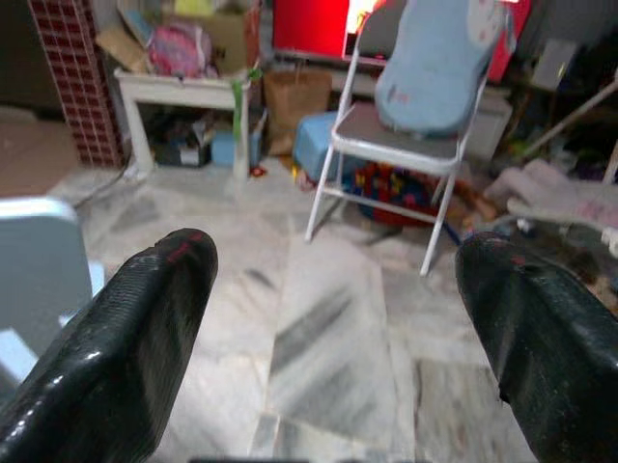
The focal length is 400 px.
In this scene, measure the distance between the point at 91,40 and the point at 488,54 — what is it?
51.23 inches

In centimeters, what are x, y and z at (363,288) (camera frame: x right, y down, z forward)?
(16.7, 17.3, 123.8)

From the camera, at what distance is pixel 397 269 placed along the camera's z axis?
1.324 meters

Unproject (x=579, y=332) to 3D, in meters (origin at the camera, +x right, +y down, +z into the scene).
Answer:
(0.042, 0.015, 0.060)

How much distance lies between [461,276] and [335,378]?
3.145 feet

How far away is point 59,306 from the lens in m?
0.510

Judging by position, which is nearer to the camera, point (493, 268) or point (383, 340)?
point (493, 268)

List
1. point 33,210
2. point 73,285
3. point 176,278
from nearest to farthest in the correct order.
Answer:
point 176,278 < point 33,210 < point 73,285

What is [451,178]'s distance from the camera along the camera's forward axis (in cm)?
127.8

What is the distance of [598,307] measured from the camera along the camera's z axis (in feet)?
0.208

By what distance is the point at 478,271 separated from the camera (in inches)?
3.51

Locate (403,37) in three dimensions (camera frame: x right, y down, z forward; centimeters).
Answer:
(28.5, -60.9, 119.7)

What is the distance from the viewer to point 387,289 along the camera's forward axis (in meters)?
1.246

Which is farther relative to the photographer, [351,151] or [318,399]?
[351,151]

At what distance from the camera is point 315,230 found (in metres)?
1.439

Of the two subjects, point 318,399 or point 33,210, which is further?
point 318,399

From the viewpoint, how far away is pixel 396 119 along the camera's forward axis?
1.198 meters

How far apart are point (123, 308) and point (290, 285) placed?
1167 millimetres

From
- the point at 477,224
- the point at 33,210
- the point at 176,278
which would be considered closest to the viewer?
the point at 176,278

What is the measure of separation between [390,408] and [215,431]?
410mm

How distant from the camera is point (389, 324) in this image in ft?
3.730

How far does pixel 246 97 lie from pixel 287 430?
1117 millimetres

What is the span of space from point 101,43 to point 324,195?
973 millimetres
